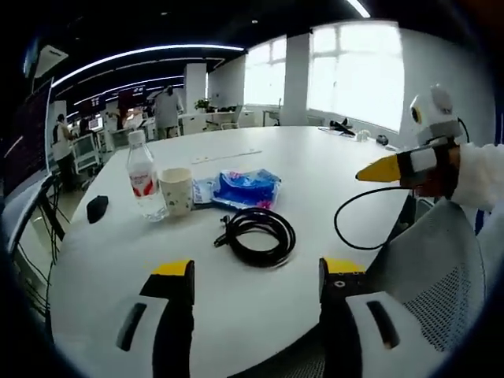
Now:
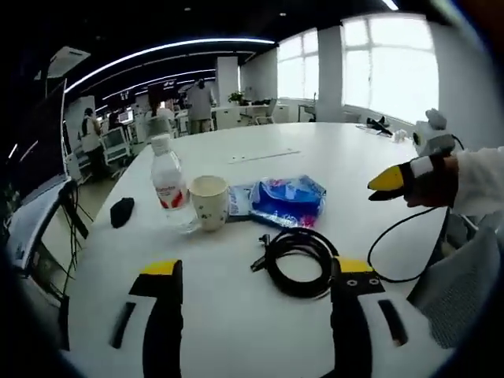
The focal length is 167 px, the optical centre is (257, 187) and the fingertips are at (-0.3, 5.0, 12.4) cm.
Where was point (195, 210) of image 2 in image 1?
[164, 198]
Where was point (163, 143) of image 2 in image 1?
[138, 136]
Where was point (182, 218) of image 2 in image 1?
[152, 207]
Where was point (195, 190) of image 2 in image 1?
[164, 178]
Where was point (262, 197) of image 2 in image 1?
[222, 186]
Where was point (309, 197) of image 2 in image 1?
[264, 183]
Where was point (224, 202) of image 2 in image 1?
[189, 190]
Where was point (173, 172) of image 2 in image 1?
[146, 162]
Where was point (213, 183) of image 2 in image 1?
[180, 172]
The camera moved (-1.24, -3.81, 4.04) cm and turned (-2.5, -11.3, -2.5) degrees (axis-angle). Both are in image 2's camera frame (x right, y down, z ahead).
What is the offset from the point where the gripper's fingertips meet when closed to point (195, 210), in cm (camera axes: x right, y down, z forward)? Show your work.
In image 1: (164, 198)
Lens distortion: large, but it mostly cancels out here
With the camera's turn undone = (164, 198) rotated by (2.5, 11.3, 2.5) degrees = (203, 187)
Parallax in y = 187 − 210 = -23 px
Pixels from centre = 187 − 187 = 0 px
Depth = (focal length × move down − pixels from centre × move ahead) / parallax = (167 × (-3.81) − 0 × 4.04) / (-23) = (-636.27 − 0) / (-23) = -636.27 / (-23) = 27.7 cm
Right of the camera ≈ -10.8 cm
Down from the camera ≈ 4.1 cm
From the fingertips = (right, down, depth) − fingertips = (-10.8, 4.1, 27.7) − (-0.3, 5.0, 12.4) = (-10.5, -0.9, 15.3) cm
Between the fingers? no
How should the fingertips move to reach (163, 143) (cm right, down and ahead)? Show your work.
In image 1: (138, 136)
Lens distortion: too large to triangulate
Estimated depth ≈ 20.5 cm
Right of the camera ≈ -13.4 cm
Down from the camera ≈ -6.2 cm
From the fingertips = (right, down, depth) − fingertips = (-13.4, -6.2, 20.5) − (-0.3, 5.0, 12.4) = (-13.1, -11.2, 8.1) cm
Between the fingers? no
